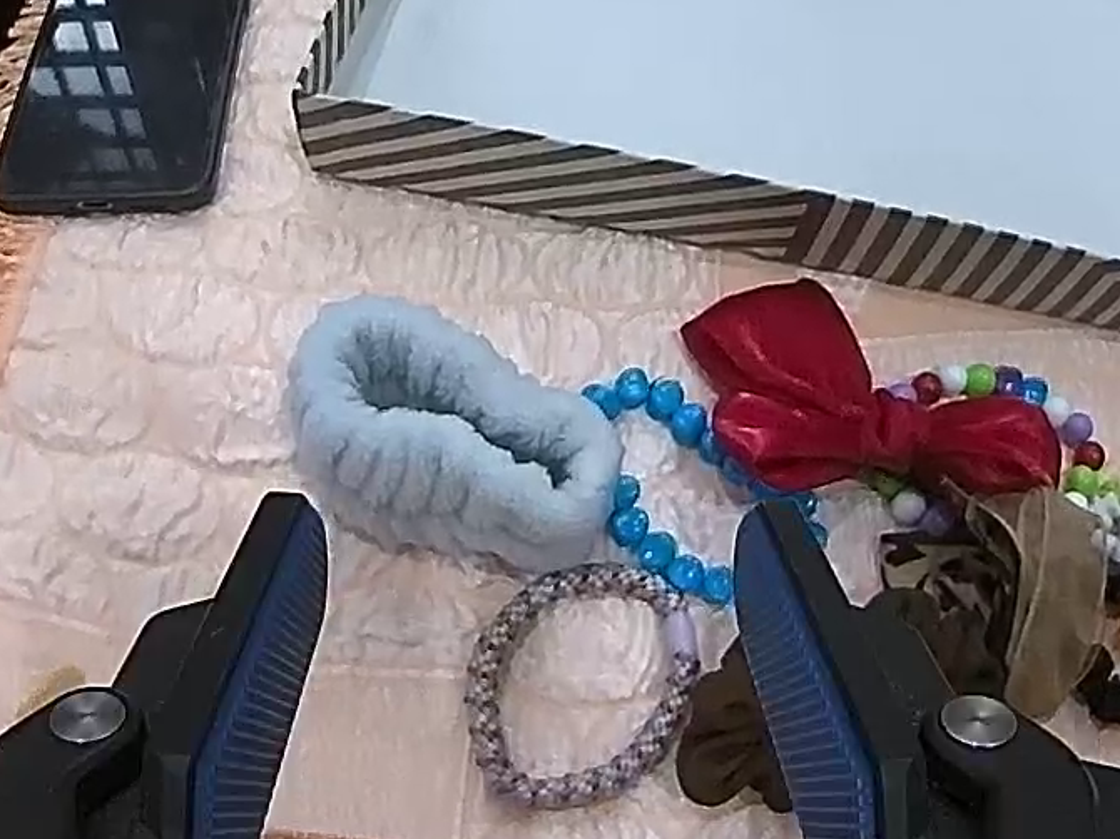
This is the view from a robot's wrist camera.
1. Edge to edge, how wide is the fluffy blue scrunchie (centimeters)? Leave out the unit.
5.1
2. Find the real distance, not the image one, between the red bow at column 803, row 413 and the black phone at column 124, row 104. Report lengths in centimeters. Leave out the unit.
22.8
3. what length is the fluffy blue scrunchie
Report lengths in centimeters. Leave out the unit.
7.3
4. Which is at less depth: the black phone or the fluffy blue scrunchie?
fluffy blue scrunchie
